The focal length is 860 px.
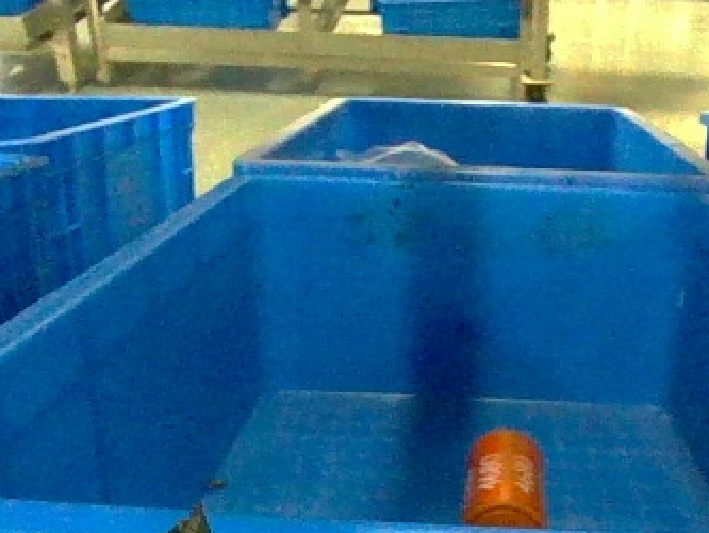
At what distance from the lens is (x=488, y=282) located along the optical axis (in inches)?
22.90

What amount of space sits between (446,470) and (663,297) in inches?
7.57

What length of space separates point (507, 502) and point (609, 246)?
0.225 metres

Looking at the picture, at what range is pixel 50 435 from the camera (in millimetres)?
307

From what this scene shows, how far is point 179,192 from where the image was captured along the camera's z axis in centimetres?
101.5

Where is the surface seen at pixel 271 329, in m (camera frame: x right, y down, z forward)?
(-0.057, 0.045, 0.608)

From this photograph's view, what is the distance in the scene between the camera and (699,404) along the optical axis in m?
0.507

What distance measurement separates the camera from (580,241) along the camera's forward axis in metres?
0.565

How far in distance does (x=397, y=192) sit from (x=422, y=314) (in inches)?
3.38

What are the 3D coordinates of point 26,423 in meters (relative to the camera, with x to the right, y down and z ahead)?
(-0.108, 0.053, 0.293)

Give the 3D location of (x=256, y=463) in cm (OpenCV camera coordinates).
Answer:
(-6.0, 12.2, 52.8)

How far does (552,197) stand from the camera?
56.0 centimetres

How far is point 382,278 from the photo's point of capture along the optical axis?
1.937 ft

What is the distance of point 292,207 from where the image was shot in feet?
1.917

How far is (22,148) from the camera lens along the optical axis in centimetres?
69.4

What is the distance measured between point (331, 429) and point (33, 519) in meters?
0.387

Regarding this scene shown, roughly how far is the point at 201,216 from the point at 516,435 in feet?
0.686

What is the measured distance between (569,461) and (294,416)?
0.186 meters
